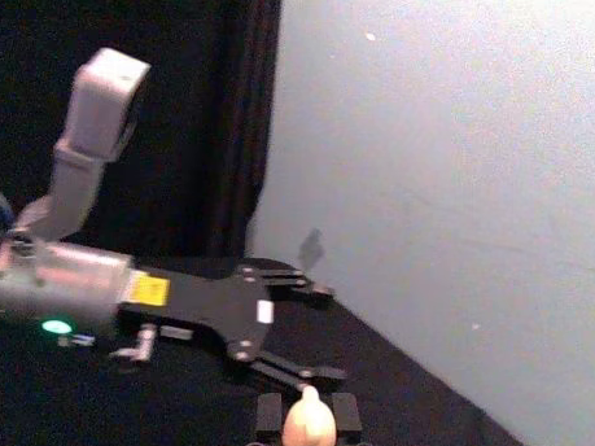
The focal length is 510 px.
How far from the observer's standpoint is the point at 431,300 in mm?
600

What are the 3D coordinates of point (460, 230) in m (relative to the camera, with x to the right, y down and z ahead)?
(0.179, 0.008, 0.565)

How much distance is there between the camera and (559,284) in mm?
463

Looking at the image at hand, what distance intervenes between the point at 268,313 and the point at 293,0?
71.0cm

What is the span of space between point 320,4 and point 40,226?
0.664m

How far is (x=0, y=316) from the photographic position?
307mm

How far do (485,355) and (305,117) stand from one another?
1.598 feet

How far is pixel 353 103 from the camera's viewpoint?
2.440 ft

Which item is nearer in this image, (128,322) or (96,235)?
(128,322)

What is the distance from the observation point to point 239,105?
933 millimetres

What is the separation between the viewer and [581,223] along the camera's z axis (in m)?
0.449

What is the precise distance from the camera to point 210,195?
97.7 cm

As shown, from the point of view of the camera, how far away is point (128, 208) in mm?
936

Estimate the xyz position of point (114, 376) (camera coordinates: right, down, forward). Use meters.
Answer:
(-0.173, 0.145, 0.469)

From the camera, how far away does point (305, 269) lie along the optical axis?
844mm

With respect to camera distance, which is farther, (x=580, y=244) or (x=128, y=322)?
(x=580, y=244)

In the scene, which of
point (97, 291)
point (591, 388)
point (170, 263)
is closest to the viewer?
point (97, 291)

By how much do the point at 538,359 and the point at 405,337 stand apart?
18.3 centimetres

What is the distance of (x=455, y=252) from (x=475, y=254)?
2.7 cm

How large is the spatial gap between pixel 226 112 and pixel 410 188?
440mm

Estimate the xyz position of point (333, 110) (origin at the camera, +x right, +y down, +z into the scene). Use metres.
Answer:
(0.054, -0.169, 0.783)

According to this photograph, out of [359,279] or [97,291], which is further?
[359,279]

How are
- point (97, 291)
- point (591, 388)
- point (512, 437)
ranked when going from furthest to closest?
point (512, 437) > point (591, 388) > point (97, 291)
